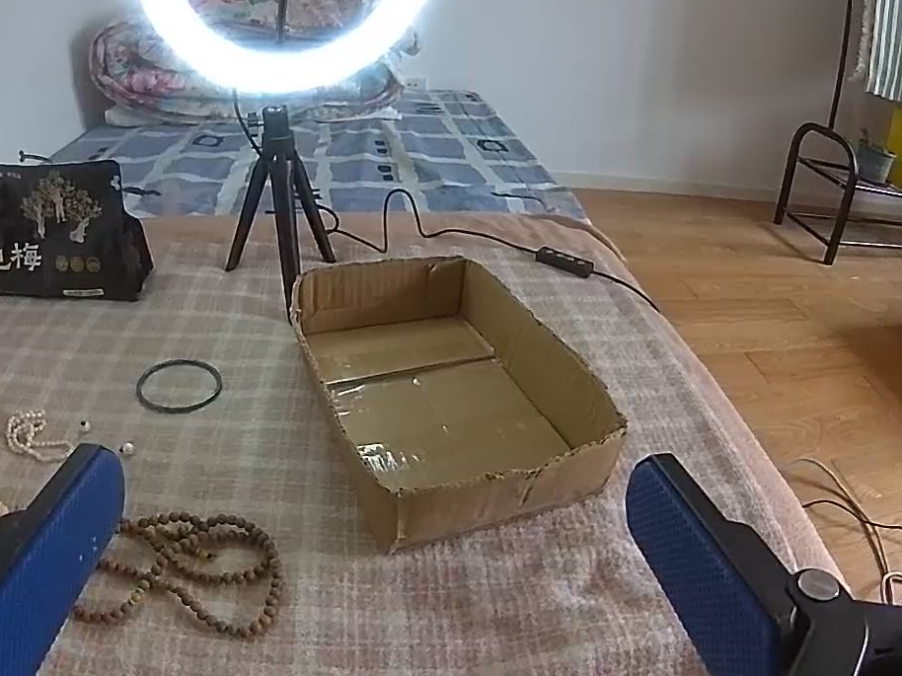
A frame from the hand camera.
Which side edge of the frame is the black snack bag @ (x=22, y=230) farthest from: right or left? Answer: right
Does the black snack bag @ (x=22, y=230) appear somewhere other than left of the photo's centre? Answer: no
